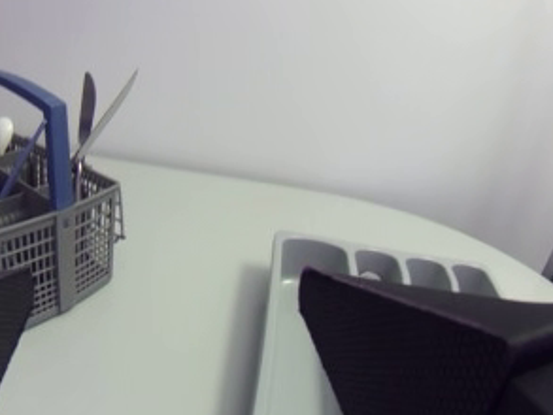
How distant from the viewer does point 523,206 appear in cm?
83.6

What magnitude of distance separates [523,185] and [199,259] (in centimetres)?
70.8

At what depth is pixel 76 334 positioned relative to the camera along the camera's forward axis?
0.354 m

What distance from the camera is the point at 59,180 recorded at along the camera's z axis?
1.027ft

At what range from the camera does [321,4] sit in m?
0.653

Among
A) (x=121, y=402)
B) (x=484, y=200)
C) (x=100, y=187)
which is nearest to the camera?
(x=121, y=402)

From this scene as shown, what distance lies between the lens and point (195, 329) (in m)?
0.404

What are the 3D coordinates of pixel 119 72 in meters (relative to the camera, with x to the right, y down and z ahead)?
(-0.266, -0.234, 0.680)

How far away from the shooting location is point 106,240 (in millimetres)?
396

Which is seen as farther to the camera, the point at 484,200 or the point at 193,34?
the point at 484,200

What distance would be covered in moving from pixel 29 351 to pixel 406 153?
685 millimetres

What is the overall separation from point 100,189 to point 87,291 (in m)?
0.107

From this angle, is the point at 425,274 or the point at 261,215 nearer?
the point at 425,274

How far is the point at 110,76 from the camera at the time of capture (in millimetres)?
682

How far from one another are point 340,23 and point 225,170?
33.1cm

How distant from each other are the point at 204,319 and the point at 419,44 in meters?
0.578

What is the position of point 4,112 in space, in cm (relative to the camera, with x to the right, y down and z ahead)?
(-51.4, -18.0, 68.7)

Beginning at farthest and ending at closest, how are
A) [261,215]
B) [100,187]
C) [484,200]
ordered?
[484,200], [261,215], [100,187]

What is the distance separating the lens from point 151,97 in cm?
70.4

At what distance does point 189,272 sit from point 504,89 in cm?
66.8

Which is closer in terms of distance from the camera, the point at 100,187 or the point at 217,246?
the point at 100,187

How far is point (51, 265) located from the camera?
334 millimetres

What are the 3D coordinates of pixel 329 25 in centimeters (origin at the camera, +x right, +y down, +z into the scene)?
(9.9, -29.7, 67.0)
